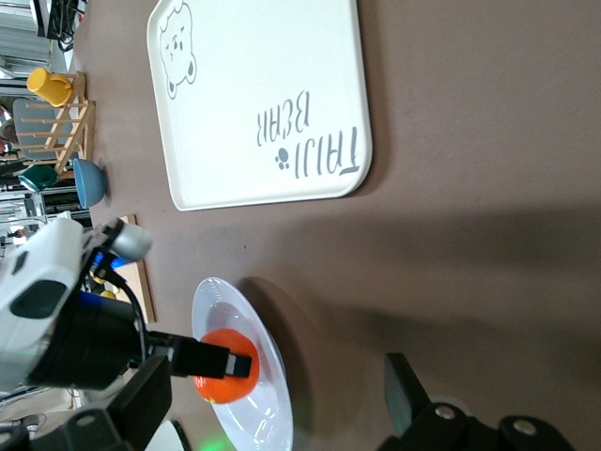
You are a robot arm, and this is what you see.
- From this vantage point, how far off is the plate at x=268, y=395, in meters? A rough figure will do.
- 0.40 m.
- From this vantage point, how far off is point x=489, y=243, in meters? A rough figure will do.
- 0.20 m.
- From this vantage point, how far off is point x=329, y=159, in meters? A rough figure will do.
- 0.28 m.
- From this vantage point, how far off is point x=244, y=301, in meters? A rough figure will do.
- 0.36 m.
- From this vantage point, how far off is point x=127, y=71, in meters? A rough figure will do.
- 0.66 m.
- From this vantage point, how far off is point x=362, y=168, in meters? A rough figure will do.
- 0.25 m.
